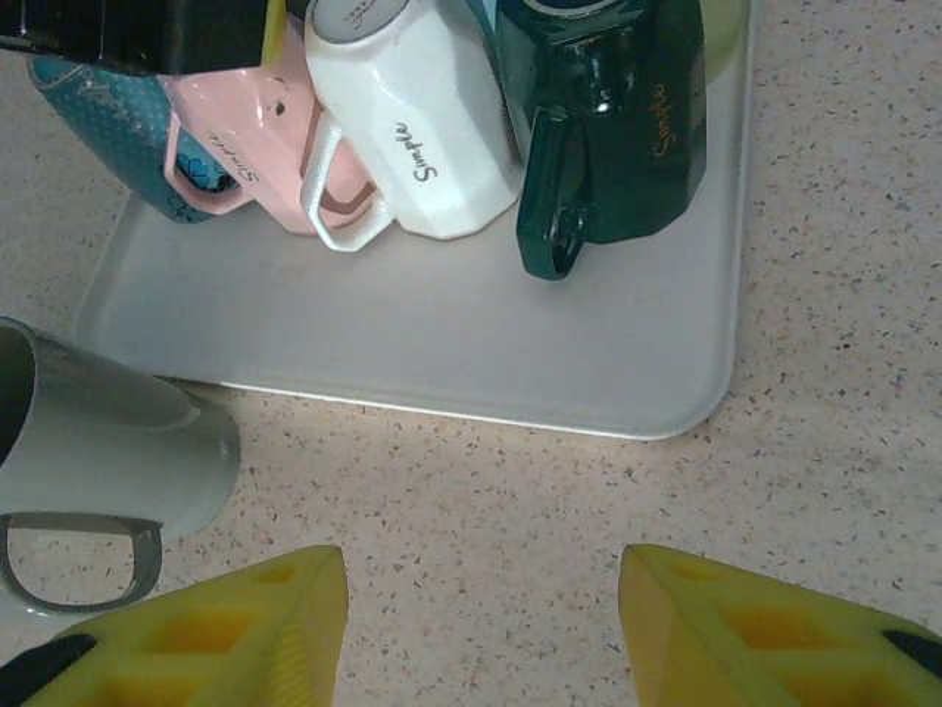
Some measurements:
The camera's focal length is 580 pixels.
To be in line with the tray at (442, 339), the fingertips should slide 2 cm to the left.
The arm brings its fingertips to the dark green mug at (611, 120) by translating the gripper 5 cm to the right, 6 cm up and 16 cm forward.
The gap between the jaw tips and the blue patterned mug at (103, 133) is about 33 cm.
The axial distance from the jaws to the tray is 19 cm.
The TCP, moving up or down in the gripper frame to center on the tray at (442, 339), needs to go 5 cm down.
